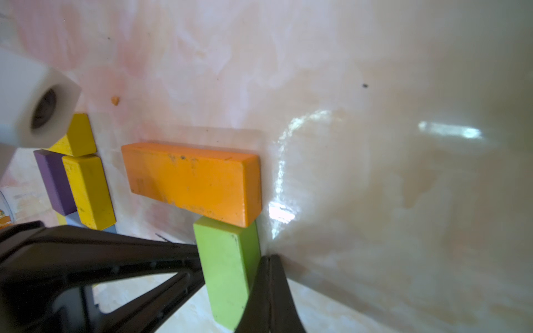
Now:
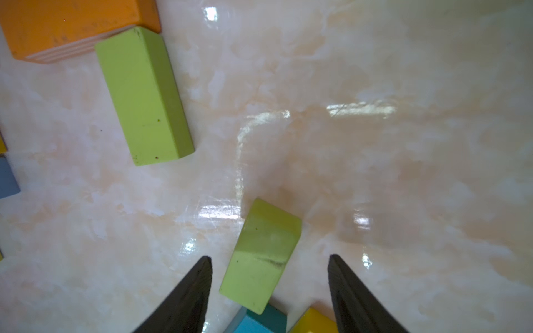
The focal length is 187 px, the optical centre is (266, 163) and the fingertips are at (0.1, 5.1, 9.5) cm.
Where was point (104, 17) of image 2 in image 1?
[212, 211]
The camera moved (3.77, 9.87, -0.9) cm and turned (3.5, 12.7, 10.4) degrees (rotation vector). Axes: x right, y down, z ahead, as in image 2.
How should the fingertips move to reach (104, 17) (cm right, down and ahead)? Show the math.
Same point in image 1: (212, 211)
Lens distortion: small
Corrected for the turn = (212, 211) rotated by (-3.5, -12.7, -10.4) degrees = (174, 242)
Parallax in y = 242 - 17 = 225 px
Pixels from centre = 242 - 163 = 79 px
Depth = (focal length * move down - pixels from centre * move ahead) / parallax = (187 * 9.87 - 79 * (-0.9)) / 225 = (1845.69 - (-71.1)) / 225 = 1916.79 / 225 = 8.5 cm
Right of the camera ~ -7.4 cm
Down from the camera ~ -6.2 cm
From the fingertips = (right, down, depth) - fingertips = (-7.4, -6.2, 8.5) - (0.1, 5.1, 9.5) = (-7.5, -11.3, -1.0) cm
Between the fingers? no
